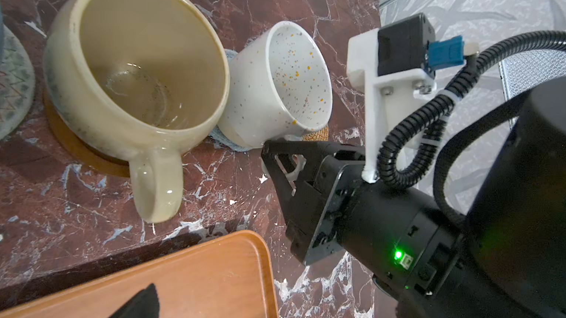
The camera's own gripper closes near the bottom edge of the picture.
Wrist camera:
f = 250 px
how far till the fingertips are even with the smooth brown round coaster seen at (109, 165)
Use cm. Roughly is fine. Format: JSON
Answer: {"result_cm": 11}
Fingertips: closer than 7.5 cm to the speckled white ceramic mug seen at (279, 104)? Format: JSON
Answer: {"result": false}
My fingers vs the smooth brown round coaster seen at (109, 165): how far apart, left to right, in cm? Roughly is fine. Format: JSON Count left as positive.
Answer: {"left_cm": 13}
